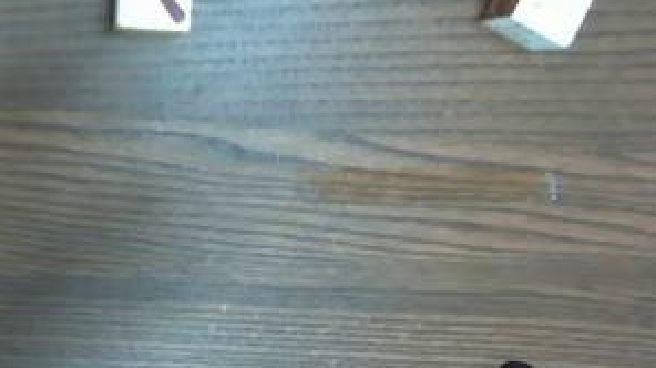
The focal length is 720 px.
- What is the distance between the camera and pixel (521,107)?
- Around 36.6 centimeters
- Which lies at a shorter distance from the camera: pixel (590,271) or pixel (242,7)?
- Pixel (242,7)
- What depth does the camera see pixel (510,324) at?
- Around 38.0 centimeters
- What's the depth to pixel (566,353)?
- Around 39.2 centimeters
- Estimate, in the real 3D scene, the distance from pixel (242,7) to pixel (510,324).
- Around 20.5 centimeters
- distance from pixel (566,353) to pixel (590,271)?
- Around 4.3 centimeters
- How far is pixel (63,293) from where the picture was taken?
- Around 31.2 centimeters
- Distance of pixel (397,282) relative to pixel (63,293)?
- Around 15.8 centimeters
